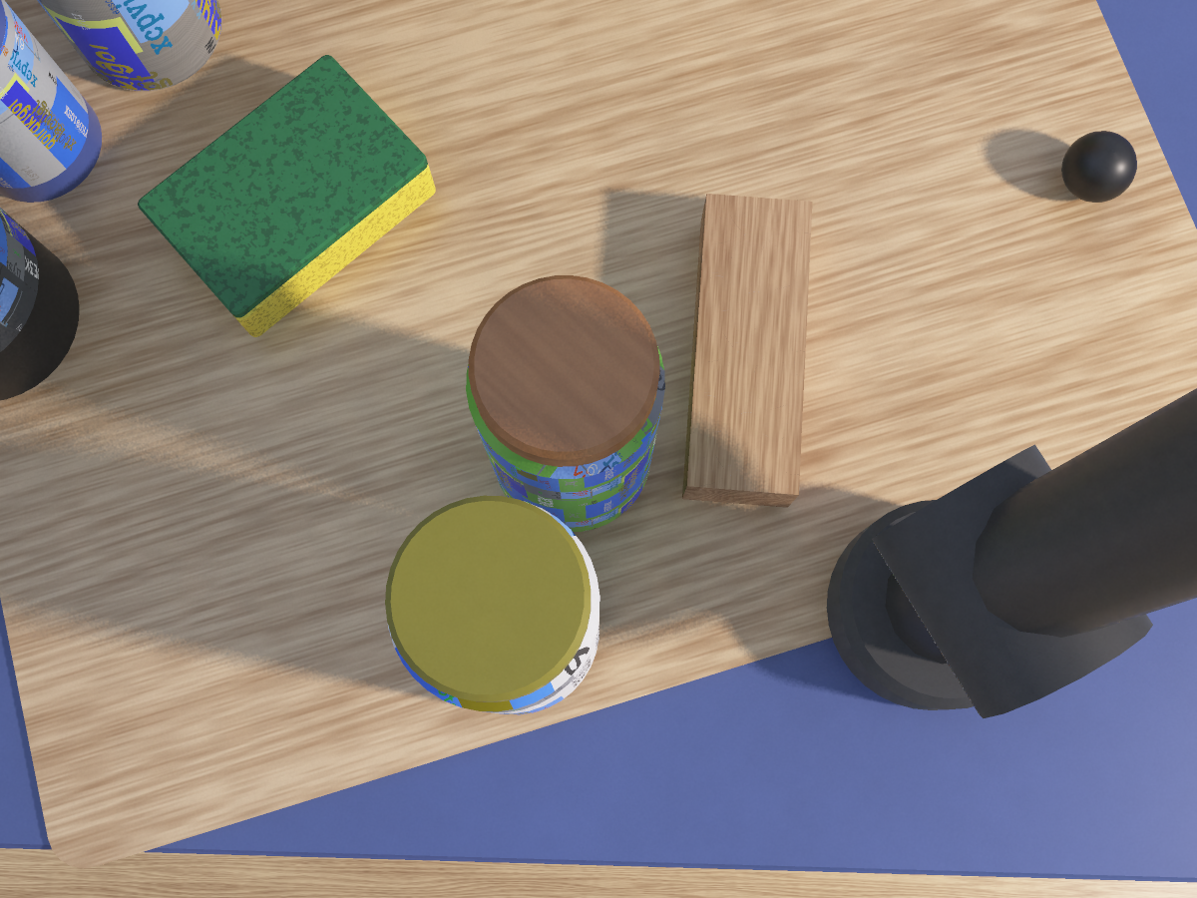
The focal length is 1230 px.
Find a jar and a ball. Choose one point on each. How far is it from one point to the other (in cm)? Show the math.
Jar: at (568, 397), depth ≈ 38.2 cm
Ball: at (1099, 167), depth ≈ 51.8 cm
Difference in the image plane ≈ 24.3 cm
Depth difference = 51.8 - 38.2 = 13.6 cm
Distance = √(difference in the image plane² + depth difference²) = √(24.3² + 13.6²) = 27.8 cm
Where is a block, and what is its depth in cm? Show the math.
Pixel: (748, 351)
Edges: (739, 503), (760, 197)
Span in the image = √((760 - 739)² + (503 - 197)²) = 307 px
Actual span ≈ 12.8 cm
Depth = focal length · actual span / span in the image = 1230 · 12.8 / 307 = 51.3 cm
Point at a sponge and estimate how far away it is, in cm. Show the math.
Pixel: (290, 195)
Edges: (194, 271), (386, 115)
Span in the image = √((386 - 194)² + (271 - 115)²) = 247 px
Actual span ≈ 10.3 cm
Depth = focal length · actual span / span in the image = 1230 · 10.3 / 247 = 51.3 cm
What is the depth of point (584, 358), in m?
0.385
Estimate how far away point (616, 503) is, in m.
0.471
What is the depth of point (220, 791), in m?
0.489
